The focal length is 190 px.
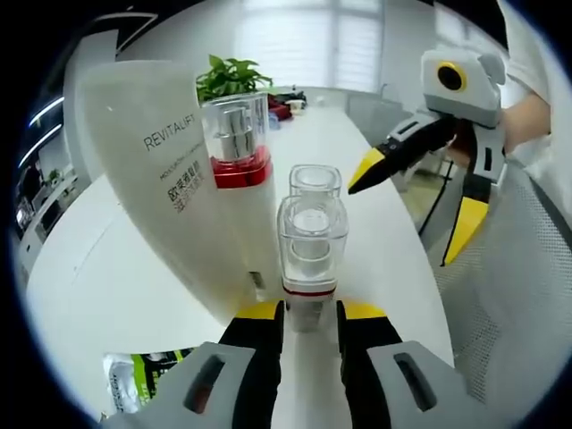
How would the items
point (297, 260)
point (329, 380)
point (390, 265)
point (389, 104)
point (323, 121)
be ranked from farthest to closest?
point (389, 104)
point (323, 121)
point (390, 265)
point (329, 380)
point (297, 260)

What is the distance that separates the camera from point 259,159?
0.325ft

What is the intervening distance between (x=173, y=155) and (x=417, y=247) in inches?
10.53

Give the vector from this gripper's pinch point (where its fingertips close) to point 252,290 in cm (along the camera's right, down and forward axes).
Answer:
(-3.7, 0.2, 0.7)

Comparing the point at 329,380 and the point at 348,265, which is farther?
the point at 348,265

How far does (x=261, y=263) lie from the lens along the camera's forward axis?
5.36 inches

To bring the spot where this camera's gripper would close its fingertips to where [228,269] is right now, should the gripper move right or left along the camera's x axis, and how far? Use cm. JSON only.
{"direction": "left", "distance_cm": 3.7}

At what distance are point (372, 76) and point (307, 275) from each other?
7.755ft

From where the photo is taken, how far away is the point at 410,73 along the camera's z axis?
1.49 m

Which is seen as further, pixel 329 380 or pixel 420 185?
pixel 420 185

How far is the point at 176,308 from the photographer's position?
146 millimetres

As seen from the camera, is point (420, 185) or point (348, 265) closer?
point (348, 265)

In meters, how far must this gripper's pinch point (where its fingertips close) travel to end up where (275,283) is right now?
0.04

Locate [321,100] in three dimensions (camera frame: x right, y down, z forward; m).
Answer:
(0.142, -1.049, 1.420)

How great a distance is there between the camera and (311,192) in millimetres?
92

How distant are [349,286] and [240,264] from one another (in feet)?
0.39

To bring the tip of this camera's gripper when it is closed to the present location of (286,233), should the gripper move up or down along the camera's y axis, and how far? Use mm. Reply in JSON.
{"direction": "up", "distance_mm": 45}

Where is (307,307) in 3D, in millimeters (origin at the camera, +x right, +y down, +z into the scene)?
(2, 50, 101)

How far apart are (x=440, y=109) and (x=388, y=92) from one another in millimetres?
2251

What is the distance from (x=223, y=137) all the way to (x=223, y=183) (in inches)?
0.95

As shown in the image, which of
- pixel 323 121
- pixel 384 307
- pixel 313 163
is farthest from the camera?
pixel 323 121

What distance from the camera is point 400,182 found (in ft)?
4.00

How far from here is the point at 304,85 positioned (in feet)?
5.62

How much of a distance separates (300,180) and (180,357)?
18.2 cm

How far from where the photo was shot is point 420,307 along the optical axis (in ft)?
0.51

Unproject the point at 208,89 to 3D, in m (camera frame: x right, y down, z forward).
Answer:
(-0.424, -0.573, 0.604)

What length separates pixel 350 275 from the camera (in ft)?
0.63
